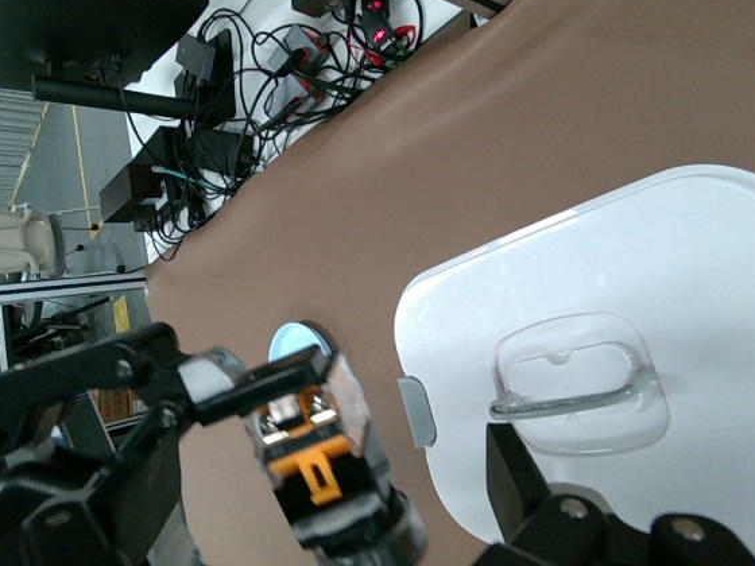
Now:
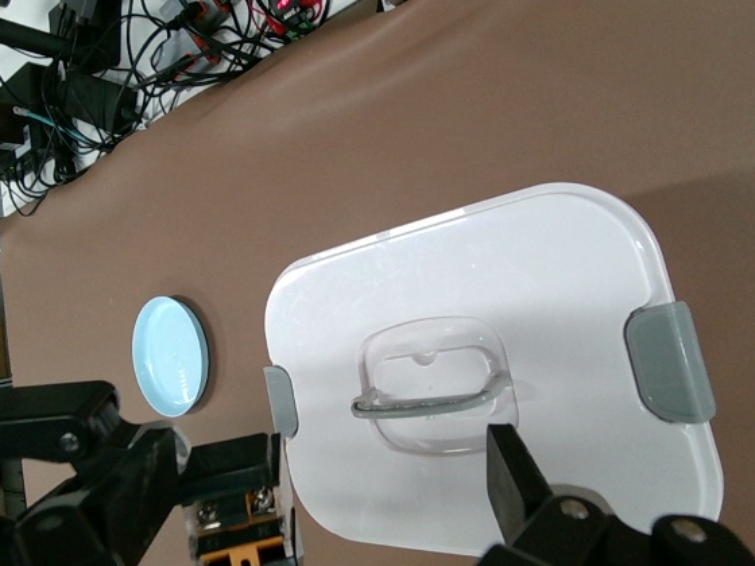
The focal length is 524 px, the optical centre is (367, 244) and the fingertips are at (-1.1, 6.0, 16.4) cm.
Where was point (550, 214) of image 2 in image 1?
[680, 199]
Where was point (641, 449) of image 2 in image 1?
out of view
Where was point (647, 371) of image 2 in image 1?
out of view
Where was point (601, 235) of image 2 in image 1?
[742, 213]
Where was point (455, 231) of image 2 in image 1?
[577, 227]
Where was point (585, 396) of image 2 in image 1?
[744, 386]
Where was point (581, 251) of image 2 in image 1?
[721, 233]
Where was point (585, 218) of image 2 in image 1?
[721, 199]
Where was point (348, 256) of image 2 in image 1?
[470, 264]
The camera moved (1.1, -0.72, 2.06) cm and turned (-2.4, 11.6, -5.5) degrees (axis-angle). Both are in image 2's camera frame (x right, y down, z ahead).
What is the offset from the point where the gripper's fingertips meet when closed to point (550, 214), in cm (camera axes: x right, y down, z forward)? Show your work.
Same point in image 1: (680, 199)
Lens distortion: small
Corrected for the turn = (680, 199) rotated by (2.4, -11.6, 5.5) degrees = (554, 205)
Disparity in y = 205 - 214 = -9 px, too small to triangulate
Depth by eye: about 32.3 cm
Right of the camera = (x - centre x) * depth / focal length = (550 - 367) * 32.3 / 524 = 11.3 cm
Down from the camera = (y - centre y) * depth / focal length = (214 - 244) * 32.3 / 524 = -1.8 cm
From the fingertips = (right, down, depth) - fingertips = (11.3, -1.8, 32.3) - (-1.1, 6.0, 16.4) = (12.4, -7.8, 15.9) cm
Between the fingers? no
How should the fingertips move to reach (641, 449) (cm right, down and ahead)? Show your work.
Same point in image 1: out of view, so can't triangulate
Depth by eye: about 29.8 cm
Right of the camera: about 15.8 cm
Down from the camera: about 11.8 cm
From the fingertips = (right, down, depth) - fingertips = (15.8, 11.8, 29.8) - (-1.1, 6.0, 16.4) = (16.9, 5.8, 13.4) cm
Between the fingers? no
